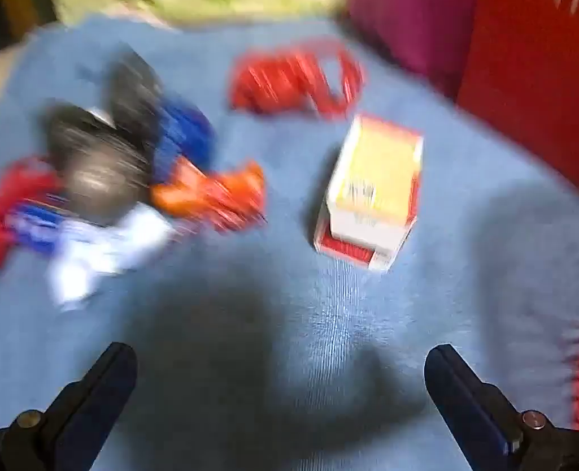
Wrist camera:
Query: How far does the camera sit from the surface at x=415, y=77? Answer in cm.
Result: 36.2
Query: What's the camera's distance to the surface at x=429, y=146? Answer in cm.
Result: 27.5
Query: Please report the distance between the lens and the surface at x=153, y=61. Answer in cm.
Result: 45.5
Query: In three-dimensional space, how far apart are the surface at x=429, y=146 and the surface at x=90, y=141? Answer in cm.
Result: 25.9
